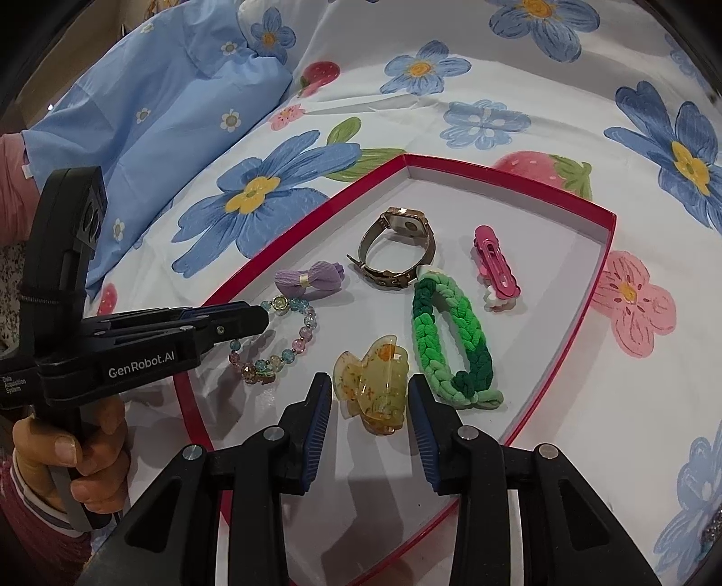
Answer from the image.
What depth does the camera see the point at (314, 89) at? approx. 422 mm
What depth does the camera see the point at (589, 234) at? approx. 151 mm
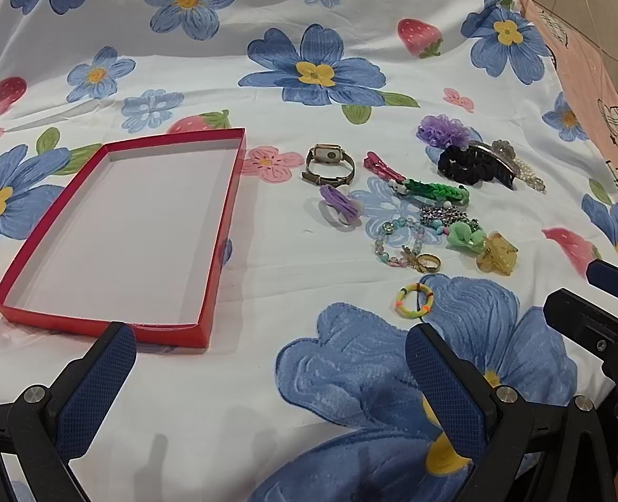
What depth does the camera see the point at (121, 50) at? approx. 456 mm
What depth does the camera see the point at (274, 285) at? approx. 250 mm
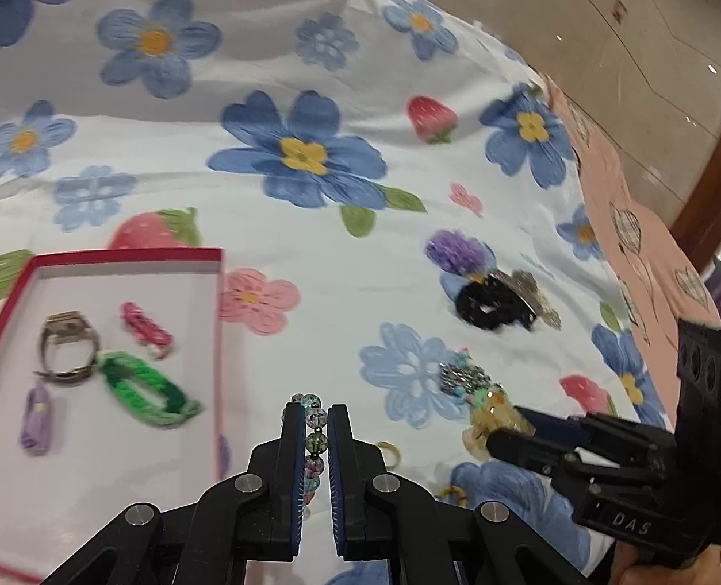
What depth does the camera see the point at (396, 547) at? approx. 59 mm
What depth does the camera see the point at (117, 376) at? approx. 206 mm
